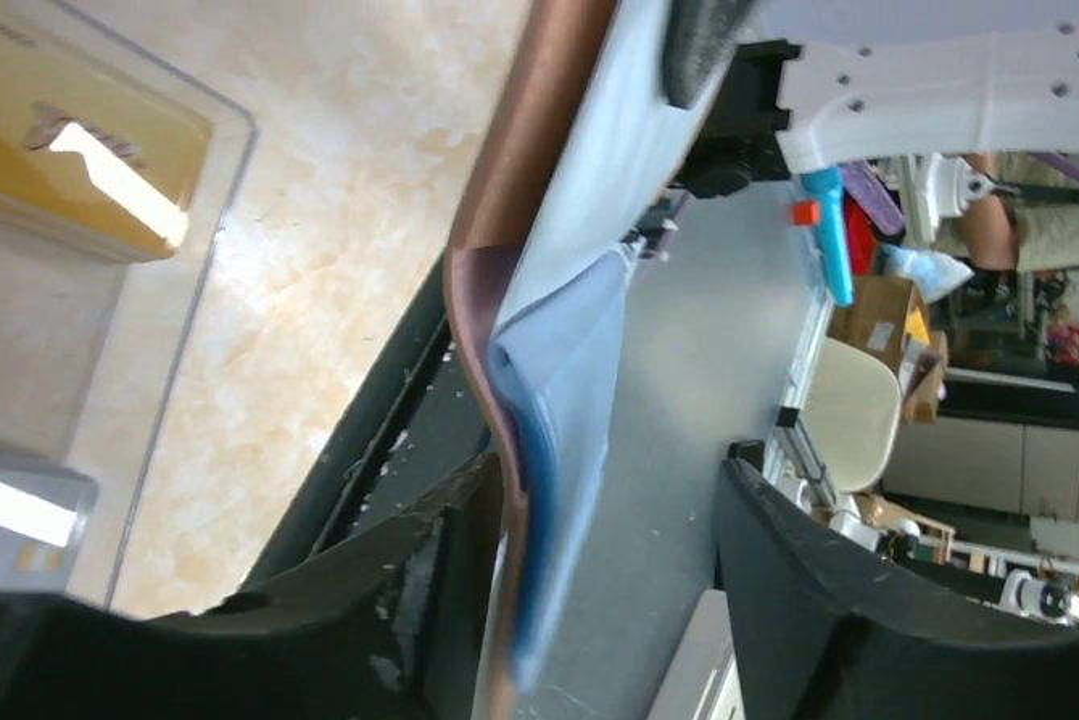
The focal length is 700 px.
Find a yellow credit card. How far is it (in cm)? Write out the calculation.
Location: (44, 136)
Edge pixels: (16, 211), (72, 47)
Size in the image = √((72 − 16)² + (211 − 47)²) = 173 px
True size ≈ 5.6 cm
Depth = focal length × true size / size in the image = 700 × 5.6 / 173 = 22.7 cm
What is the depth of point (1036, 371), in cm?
441.5
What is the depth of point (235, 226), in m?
0.311
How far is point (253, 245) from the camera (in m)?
0.319
